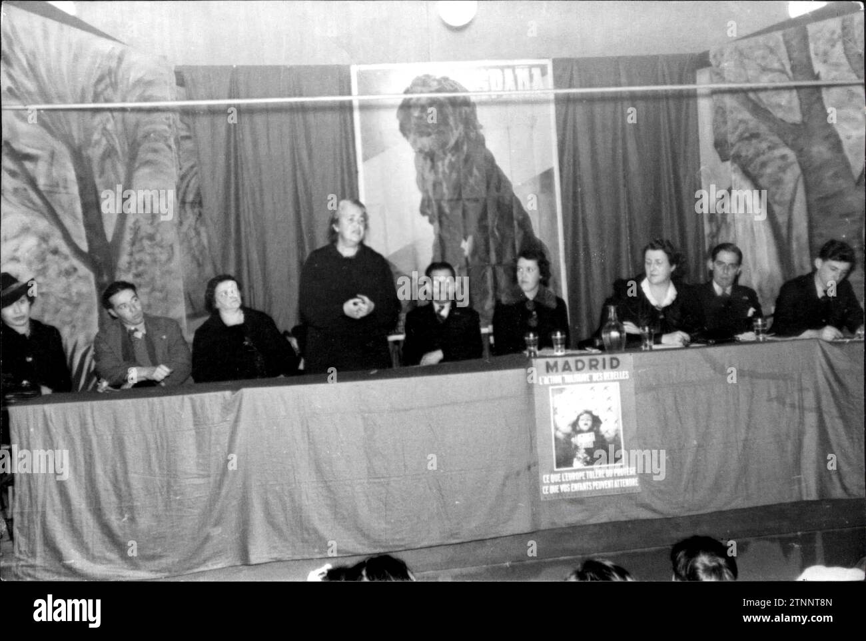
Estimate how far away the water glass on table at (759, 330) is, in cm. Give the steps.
Edge pixels: (758, 315), (761, 341)
Actual size ≈ 10.2 cm
Size in pixels = √((761 − 758)² + (341 − 315)²) = 26 px
Focal length ≈ 840 px
Depth = focal length × actual size ÷ size in pixels = 840 × 10.2 ÷ 26 = 329.5 cm
